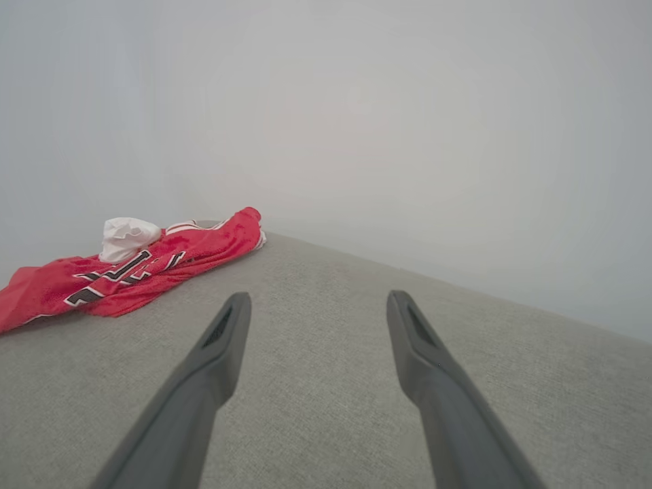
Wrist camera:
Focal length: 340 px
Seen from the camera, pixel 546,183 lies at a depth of 0.441m.
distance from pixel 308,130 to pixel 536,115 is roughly 0.334m
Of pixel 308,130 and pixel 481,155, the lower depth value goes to pixel 481,155.
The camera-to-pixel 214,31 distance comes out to 0.598m.
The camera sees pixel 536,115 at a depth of 0.416m.
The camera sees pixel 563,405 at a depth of 0.251m.
